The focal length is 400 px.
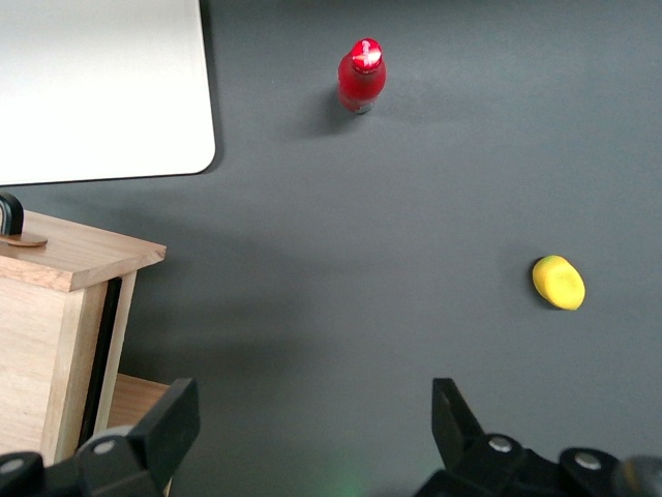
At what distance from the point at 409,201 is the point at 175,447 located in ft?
1.602

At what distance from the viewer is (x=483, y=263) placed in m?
0.584

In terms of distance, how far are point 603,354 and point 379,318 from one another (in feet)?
1.165

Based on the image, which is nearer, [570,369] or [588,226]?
[588,226]

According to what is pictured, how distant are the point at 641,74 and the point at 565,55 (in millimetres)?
110

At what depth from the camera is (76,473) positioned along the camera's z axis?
0.095m

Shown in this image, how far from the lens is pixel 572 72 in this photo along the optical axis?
1.767ft

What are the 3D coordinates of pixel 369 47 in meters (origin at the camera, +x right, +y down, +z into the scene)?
(0.031, -0.183, 0.359)

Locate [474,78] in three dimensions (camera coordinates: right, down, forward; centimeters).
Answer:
(18.8, -23.2, 53.9)

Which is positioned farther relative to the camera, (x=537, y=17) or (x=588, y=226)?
(x=588, y=226)

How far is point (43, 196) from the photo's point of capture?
55.9cm

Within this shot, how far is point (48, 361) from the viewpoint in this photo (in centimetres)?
38.5

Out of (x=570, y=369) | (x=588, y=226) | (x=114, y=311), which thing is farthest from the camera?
(x=570, y=369)

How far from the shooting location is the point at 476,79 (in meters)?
0.539

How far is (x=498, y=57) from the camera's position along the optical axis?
53.5 cm

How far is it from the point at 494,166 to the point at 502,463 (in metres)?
0.534

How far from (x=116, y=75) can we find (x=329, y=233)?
14.12 inches

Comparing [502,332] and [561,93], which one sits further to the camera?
[502,332]

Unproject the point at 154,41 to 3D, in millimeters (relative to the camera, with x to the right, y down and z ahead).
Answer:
(-241, -275, 524)

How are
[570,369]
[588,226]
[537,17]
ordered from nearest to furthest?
[537,17], [588,226], [570,369]

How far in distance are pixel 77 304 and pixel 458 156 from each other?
48.1cm

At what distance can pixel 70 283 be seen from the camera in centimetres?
27.2

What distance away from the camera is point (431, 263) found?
58.3 centimetres
